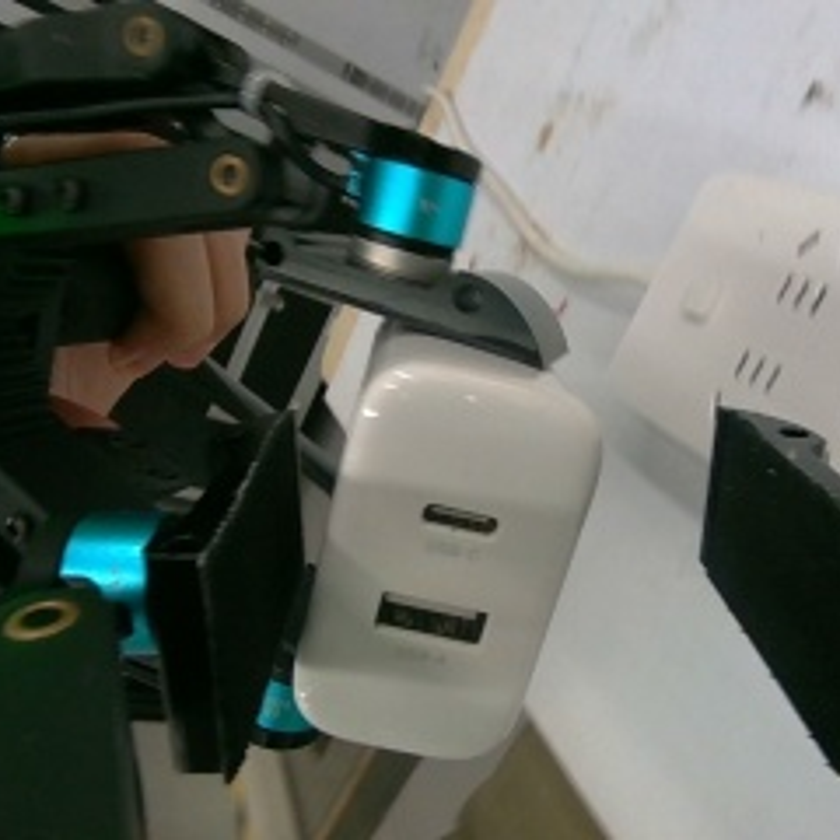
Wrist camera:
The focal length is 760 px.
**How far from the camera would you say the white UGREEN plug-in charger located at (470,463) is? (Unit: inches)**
3.0 inches

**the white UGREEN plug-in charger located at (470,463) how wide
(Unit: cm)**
2.5 centimetres

